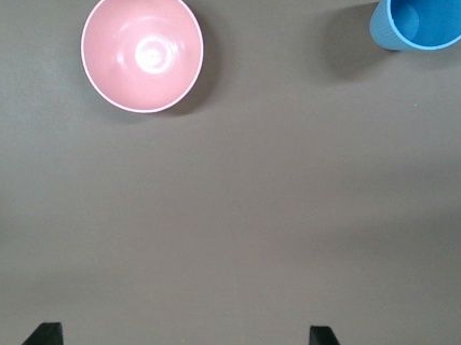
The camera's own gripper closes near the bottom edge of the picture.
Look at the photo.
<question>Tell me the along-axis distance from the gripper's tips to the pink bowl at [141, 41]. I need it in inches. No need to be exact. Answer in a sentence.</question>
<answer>Only counting the approach direction, the pink bowl at [141, 41] is forward of the fingertip plane by 14 inches.</answer>
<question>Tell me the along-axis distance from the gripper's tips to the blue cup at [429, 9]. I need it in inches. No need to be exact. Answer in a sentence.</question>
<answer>Only counting the approach direction, the blue cup at [429, 9] is forward of the fingertip plane by 12 inches.</answer>
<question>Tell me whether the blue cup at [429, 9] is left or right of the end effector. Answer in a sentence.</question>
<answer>In the photo, the blue cup at [429, 9] is found to the right of the gripper.</answer>
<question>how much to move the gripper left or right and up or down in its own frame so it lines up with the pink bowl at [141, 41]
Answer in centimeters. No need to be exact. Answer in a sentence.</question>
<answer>In the gripper's frame, pointing the fingers straight at the pink bowl at [141, 41] calls for a shift of 7 centimeters left and 19 centimeters up.</answer>
